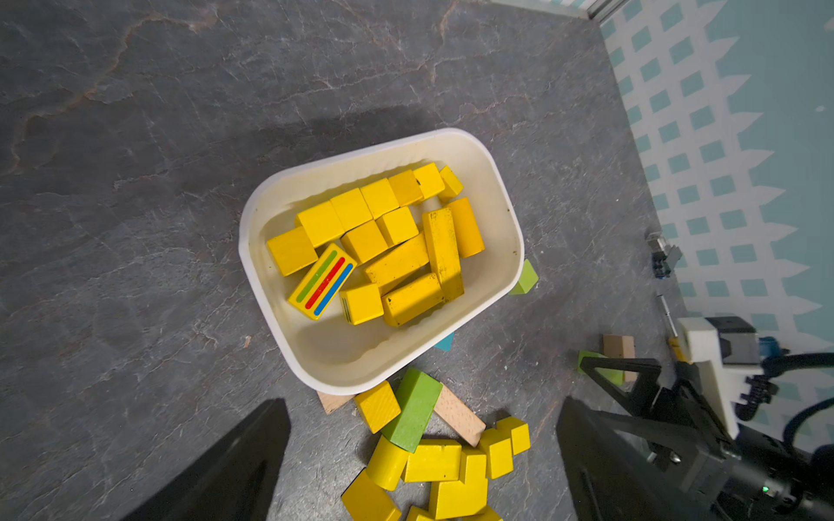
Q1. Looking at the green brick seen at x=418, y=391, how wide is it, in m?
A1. To grasp the green brick seen at x=418, y=391, the gripper must open about 0.032 metres.

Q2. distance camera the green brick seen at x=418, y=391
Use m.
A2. From the viewpoint of this photo, the green brick seen at x=418, y=391 is 0.269 metres away.

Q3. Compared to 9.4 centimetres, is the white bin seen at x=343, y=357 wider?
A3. Yes.

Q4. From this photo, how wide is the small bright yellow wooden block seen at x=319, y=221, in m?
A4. The estimated width of the small bright yellow wooden block seen at x=319, y=221 is 0.029 metres.

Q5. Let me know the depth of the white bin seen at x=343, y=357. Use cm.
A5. The depth of the white bin seen at x=343, y=357 is 26.3 centimetres.

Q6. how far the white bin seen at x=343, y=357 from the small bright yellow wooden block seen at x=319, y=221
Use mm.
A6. The white bin seen at x=343, y=357 and the small bright yellow wooden block seen at x=319, y=221 are 115 millimetres apart.

